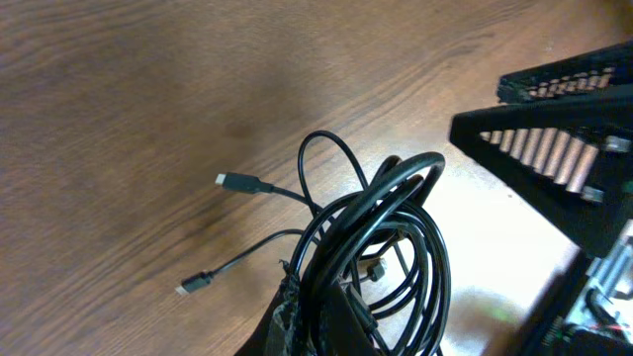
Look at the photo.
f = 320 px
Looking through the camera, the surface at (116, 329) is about 219 millimetres away.
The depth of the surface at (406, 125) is 335 millimetres.
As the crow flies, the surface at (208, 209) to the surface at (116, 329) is 101 millimetres.
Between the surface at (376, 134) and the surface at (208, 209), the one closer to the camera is the surface at (208, 209).
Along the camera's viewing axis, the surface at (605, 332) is 377 millimetres out.
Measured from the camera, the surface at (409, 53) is 347 millimetres away.
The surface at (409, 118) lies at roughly 338 millimetres from the camera.
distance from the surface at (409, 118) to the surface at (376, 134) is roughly 48 millimetres
